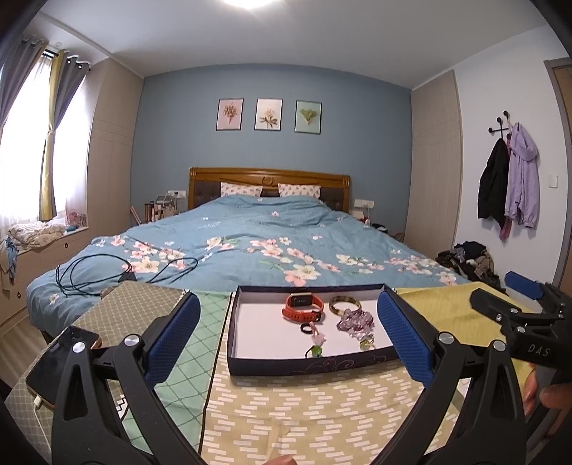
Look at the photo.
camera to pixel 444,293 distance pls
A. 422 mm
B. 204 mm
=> A
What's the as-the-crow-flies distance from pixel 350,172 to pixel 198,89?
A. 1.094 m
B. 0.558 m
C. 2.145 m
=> C
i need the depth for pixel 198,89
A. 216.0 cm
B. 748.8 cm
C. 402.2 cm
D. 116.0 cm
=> A
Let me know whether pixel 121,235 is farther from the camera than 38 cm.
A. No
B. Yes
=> B
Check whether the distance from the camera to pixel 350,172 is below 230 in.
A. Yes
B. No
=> A
